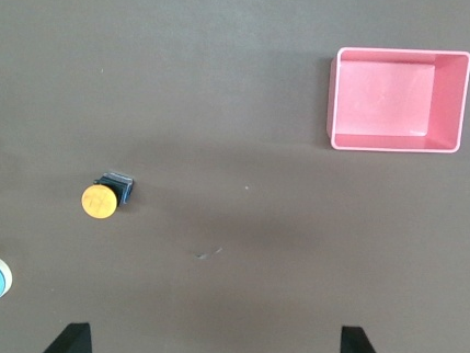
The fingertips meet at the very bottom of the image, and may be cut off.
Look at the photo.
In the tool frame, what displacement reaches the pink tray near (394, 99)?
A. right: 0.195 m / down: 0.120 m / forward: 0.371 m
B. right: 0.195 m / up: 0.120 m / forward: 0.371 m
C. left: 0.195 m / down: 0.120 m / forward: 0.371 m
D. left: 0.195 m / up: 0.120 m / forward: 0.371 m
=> B. right: 0.195 m / up: 0.120 m / forward: 0.371 m
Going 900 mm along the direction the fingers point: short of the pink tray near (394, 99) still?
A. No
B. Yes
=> A. No
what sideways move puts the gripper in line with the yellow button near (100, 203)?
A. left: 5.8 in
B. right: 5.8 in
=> A. left: 5.8 in
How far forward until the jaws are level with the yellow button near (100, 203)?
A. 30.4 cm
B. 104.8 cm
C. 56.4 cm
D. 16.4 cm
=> A. 30.4 cm
